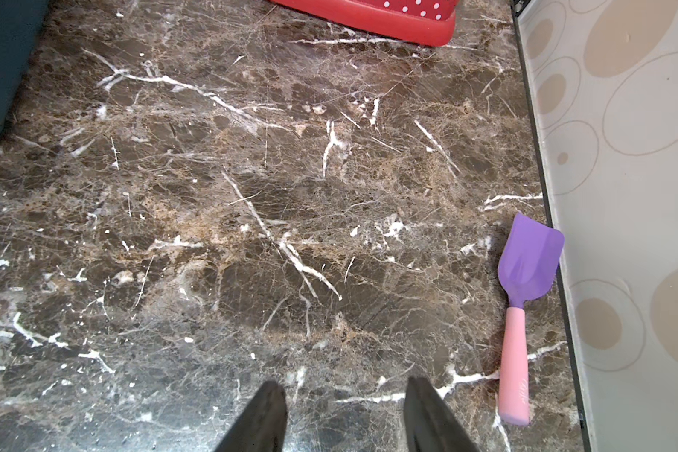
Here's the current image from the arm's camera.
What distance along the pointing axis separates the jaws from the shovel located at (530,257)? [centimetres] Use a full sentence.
The remaining forward travel before the fingers are even with the shovel located at (530,257) is 21.2 centimetres.
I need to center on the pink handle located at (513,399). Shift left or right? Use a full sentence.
Compared with the jaws, the pink handle located at (513,399) is off to the right.
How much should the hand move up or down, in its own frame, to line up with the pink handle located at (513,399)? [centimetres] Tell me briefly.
It's 16.1 centimetres down.
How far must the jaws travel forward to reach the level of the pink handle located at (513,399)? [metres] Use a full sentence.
Only counting the approach direction, the pink handle located at (513,399) is forward of the fingertip plane by 0.110 metres.
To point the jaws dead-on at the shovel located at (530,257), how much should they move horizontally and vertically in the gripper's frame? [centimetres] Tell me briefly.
Move 20.4 centimetres right and 8.0 centimetres down.
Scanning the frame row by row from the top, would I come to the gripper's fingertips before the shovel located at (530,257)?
No.
